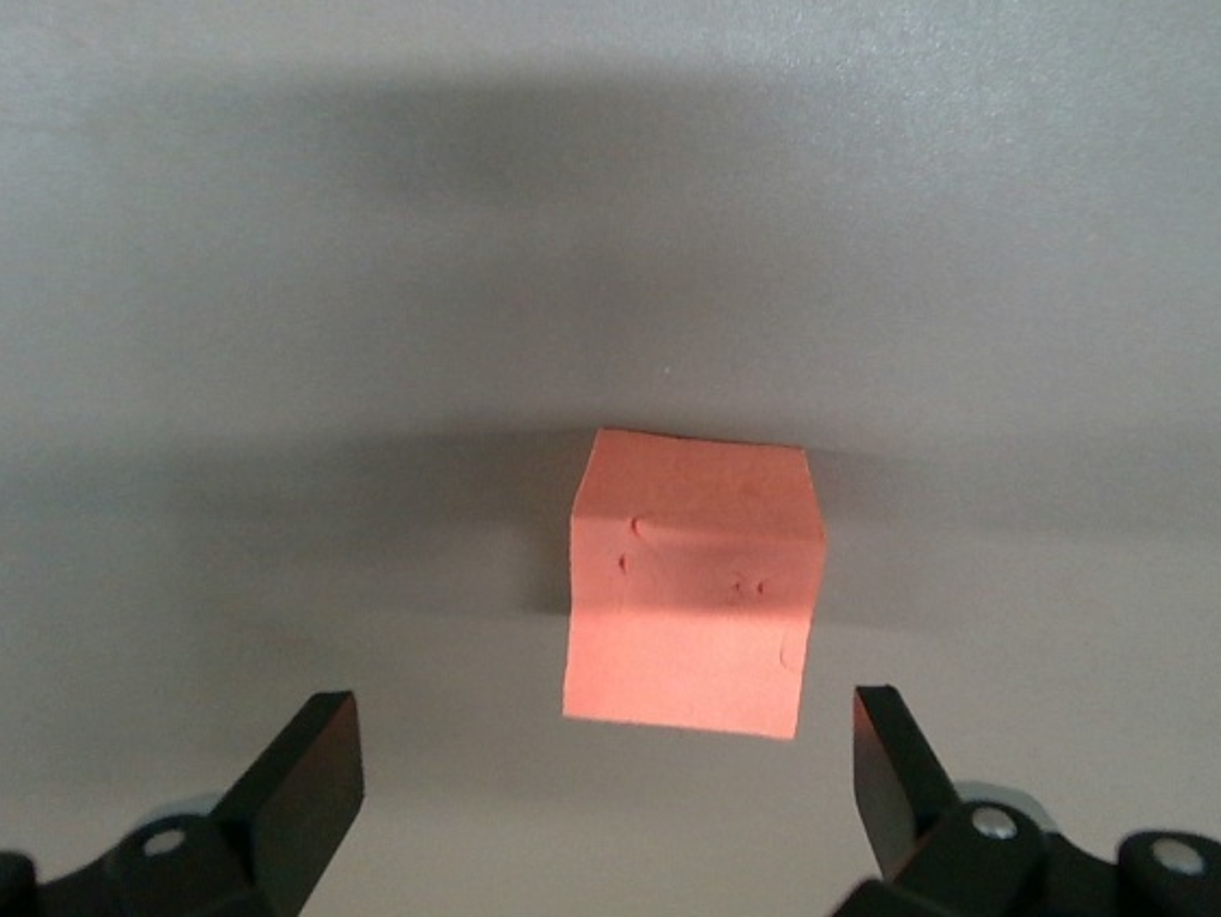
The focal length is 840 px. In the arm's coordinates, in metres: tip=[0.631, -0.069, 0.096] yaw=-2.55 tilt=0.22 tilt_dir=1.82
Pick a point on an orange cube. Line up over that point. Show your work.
Orange cube: at (689, 583)
Going straight down, the gripper lands at: (634, 564)
Gap right in the image ~ 0.014 m
Gap up in the image ~ -0.004 m
Image right, in the arm's axes = (cos(yaw), sin(yaw)) = (cos(-2.55), sin(-2.55)) = (-0.830, -0.558)
Image up, in the arm's axes = (-sin(yaw), cos(yaw)) = (0.558, -0.830)
Move = gap right * image right + gap up * image up = 0.014 * (-0.830, -0.558) + (-0.004) * (0.558, -0.830) = (-0.014, -0.004) m
Goal = tip + move = (0.631, -0.069) + (-0.014, -0.004) = (0.617, -0.073) m
Distance to move = sqrt((-0.014)**2 + (-0.004)**2) = 0.015 m
Already lined up (within 0.02 m)? 0.015 < 0.02, so yes
